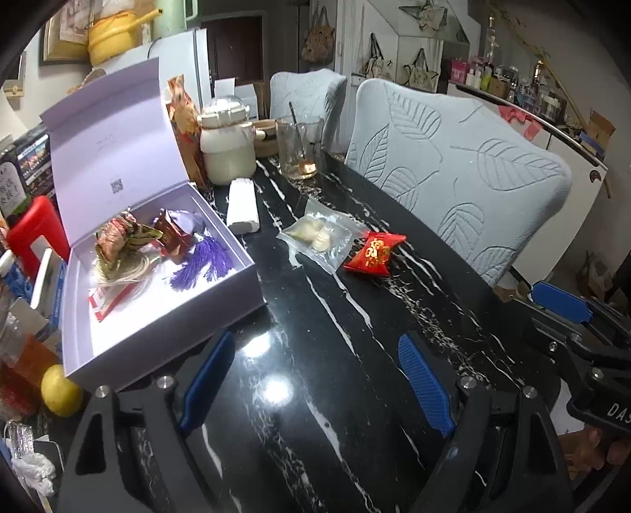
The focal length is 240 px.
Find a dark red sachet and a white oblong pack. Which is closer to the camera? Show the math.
Dark red sachet: pixel (173, 234), depth ≈ 26.7 cm
White oblong pack: pixel (242, 205), depth ≈ 33.2 cm
Comparison: 26.7 < 33.2
Closer: dark red sachet
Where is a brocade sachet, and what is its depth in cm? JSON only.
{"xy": [124, 236], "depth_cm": 22.3}
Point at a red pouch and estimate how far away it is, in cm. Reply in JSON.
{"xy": [374, 252], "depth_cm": 25.5}
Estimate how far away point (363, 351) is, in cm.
21.0
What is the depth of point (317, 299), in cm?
25.0
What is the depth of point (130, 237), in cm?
23.7
